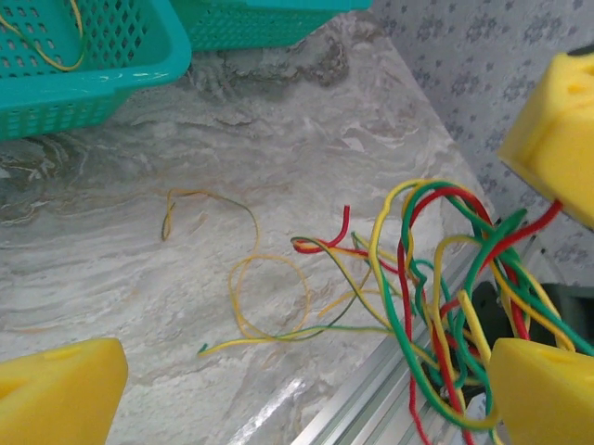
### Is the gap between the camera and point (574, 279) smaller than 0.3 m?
no

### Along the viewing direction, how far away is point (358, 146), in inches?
18.4 in from the camera.

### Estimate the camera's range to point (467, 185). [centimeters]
Close to 58.1 cm.

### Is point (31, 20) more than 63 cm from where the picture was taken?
no

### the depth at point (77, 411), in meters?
That's 0.076 m.

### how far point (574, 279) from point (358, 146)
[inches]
The distance is about 19.0 in.

